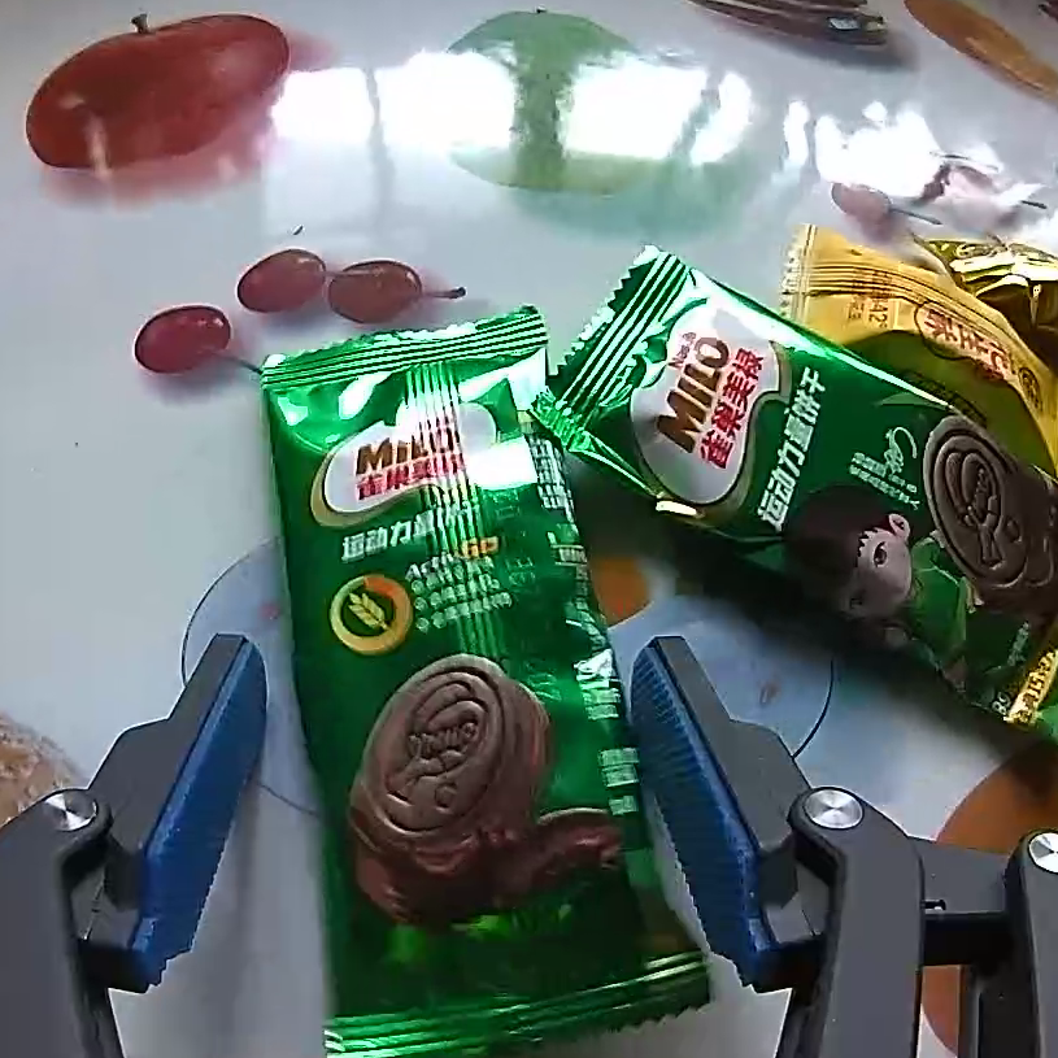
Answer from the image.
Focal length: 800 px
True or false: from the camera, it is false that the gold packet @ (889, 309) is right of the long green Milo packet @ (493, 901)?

False.

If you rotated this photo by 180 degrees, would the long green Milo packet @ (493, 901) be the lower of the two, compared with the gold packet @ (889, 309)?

No.

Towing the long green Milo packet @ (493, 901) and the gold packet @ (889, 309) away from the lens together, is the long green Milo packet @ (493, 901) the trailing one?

Yes.

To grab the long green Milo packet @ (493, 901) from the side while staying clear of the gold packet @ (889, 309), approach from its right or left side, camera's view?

Left.

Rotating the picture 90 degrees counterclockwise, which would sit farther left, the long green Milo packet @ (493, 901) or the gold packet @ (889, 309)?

The gold packet.

